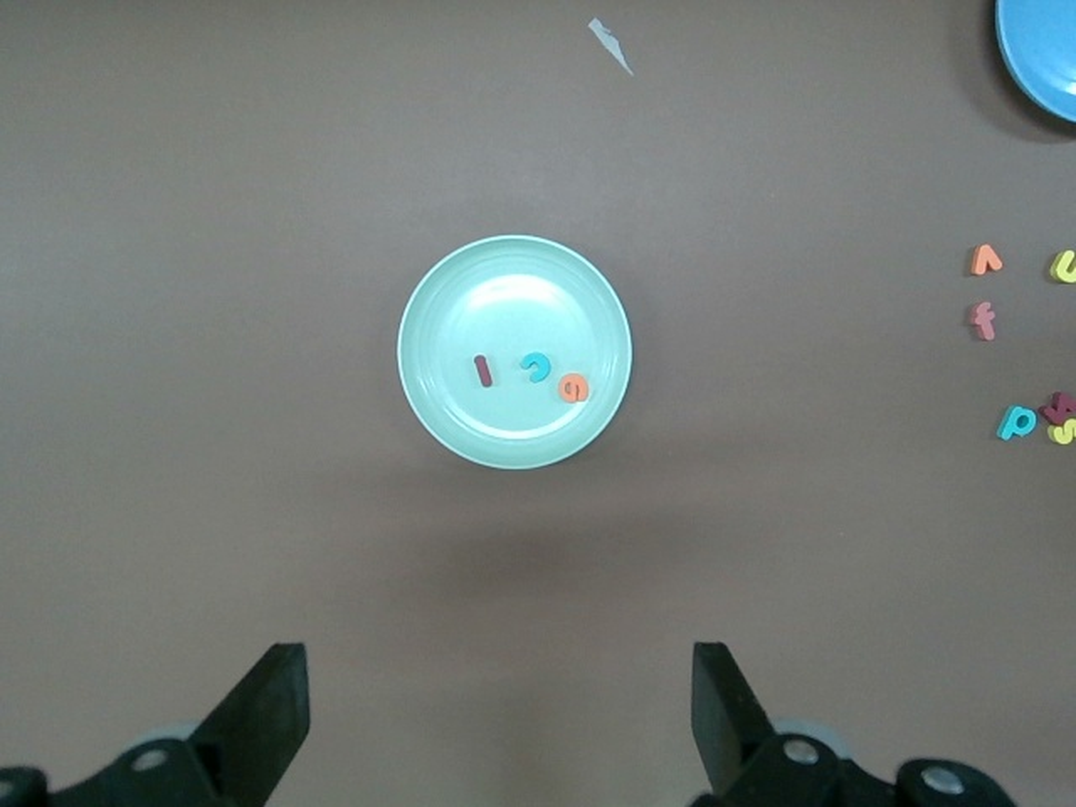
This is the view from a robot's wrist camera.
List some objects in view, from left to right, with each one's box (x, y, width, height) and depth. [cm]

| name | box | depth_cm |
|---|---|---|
| mint green plate | [397, 235, 235, 234] | 56.7 |
| orange letter | [558, 373, 30, 31] | 56.9 |
| blue letter | [997, 405, 40, 35] | 57.6 |

